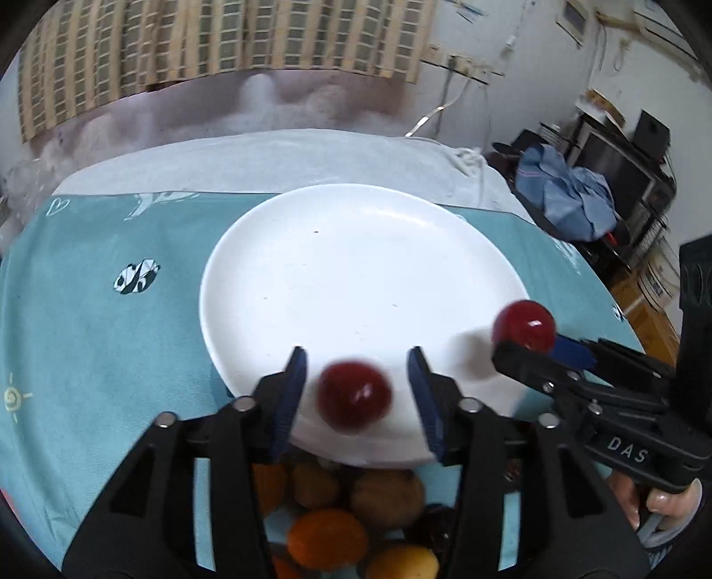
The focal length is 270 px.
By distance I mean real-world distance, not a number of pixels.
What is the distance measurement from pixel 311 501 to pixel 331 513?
0.042 ft

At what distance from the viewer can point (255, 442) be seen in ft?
0.20

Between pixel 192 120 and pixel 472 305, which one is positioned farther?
pixel 192 120

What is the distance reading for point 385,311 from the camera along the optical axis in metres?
0.21

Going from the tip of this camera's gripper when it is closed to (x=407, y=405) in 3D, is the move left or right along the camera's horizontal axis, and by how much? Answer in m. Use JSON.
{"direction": "right", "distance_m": 0.034}

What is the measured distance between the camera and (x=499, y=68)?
2.497 ft

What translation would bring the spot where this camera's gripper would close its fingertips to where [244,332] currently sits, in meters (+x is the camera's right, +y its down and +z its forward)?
(-0.071, -0.003, 0.034)

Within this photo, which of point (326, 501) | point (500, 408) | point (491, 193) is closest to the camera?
point (326, 501)

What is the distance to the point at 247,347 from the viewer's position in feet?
0.52

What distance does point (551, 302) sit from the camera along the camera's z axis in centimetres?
22.6

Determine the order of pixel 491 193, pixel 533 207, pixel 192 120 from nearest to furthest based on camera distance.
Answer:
pixel 491 193 → pixel 533 207 → pixel 192 120

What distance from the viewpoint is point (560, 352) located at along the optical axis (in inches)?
5.30

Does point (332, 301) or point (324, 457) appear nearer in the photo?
point (324, 457)

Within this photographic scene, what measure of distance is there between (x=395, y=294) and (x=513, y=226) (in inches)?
7.75

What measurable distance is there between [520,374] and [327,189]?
0.23 m

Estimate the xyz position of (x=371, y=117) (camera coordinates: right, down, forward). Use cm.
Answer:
(5.8, -59.8, 85.9)

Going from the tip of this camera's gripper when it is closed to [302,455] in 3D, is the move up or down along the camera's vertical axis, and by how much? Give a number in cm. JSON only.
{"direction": "down", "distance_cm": 5.7}

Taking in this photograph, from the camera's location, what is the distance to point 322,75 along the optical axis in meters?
0.70

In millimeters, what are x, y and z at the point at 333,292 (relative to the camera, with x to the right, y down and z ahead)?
(-17, 8, 211)

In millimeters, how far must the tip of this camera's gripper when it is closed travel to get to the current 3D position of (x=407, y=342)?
73

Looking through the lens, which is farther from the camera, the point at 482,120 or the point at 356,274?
the point at 482,120

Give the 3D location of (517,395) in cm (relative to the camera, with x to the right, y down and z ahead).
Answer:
(10.3, 7.1, 14.1)

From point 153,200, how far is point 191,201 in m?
0.06

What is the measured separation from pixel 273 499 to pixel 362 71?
0.86 m

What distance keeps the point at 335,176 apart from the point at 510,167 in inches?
37.04

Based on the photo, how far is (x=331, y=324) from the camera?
19.2cm

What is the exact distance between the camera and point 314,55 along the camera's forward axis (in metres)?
0.59
